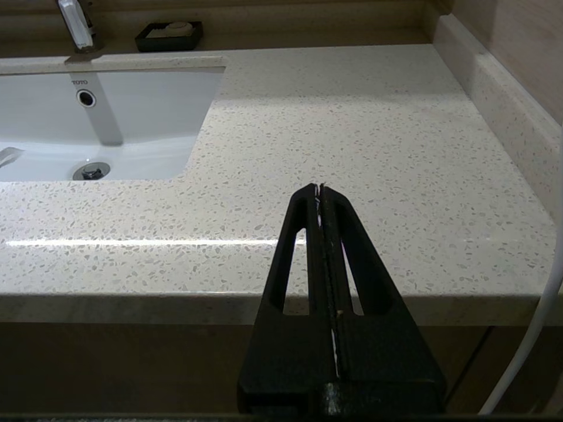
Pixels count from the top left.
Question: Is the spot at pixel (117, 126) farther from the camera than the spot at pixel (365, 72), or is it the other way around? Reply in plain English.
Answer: The spot at pixel (117, 126).

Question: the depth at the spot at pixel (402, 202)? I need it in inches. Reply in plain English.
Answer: I'd say 11.4 inches.

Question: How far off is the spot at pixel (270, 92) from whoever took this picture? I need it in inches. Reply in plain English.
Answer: Approximately 18.1 inches.

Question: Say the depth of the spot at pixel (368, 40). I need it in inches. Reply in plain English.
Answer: It's about 22.0 inches away.

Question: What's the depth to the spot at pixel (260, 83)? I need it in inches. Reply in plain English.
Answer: It's about 18.8 inches away.

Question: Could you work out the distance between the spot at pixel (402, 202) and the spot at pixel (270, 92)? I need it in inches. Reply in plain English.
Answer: The distance is about 9.5 inches.

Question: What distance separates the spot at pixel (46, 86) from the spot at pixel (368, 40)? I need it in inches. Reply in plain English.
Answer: Approximately 19.9 inches.

